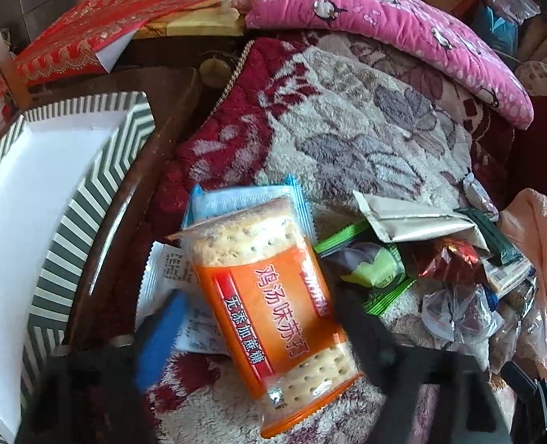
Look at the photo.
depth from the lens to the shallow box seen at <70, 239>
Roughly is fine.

0.10 m

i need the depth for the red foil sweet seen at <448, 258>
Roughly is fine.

0.13 m

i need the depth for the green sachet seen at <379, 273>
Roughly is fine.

0.12 m

